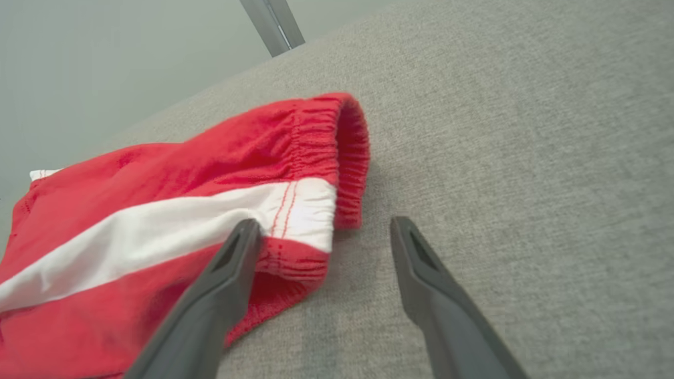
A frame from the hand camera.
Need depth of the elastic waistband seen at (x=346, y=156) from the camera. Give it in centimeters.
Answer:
Estimated at 13.1 centimeters.
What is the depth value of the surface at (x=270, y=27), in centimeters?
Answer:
It's 61.0 centimeters away.
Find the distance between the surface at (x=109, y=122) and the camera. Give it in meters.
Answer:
Its depth is about 0.728 meters.
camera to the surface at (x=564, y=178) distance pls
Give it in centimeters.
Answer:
Looks like 11.9 centimeters.
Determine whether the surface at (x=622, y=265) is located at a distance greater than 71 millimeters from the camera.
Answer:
yes
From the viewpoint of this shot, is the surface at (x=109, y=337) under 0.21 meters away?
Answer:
yes
